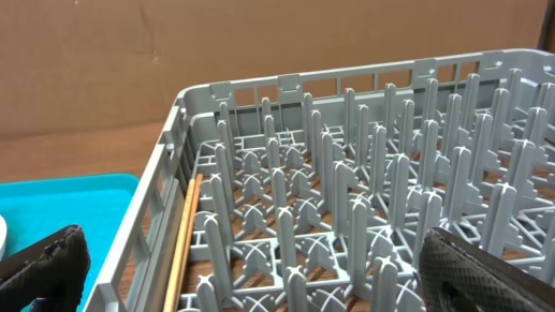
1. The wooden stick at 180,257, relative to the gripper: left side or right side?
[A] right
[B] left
[B] left
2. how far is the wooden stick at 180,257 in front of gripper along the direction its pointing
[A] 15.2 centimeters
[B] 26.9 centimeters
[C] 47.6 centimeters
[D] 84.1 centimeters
[A] 15.2 centimeters
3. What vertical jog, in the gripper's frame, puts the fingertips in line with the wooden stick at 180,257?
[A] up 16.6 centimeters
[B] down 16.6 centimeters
[B] down 16.6 centimeters
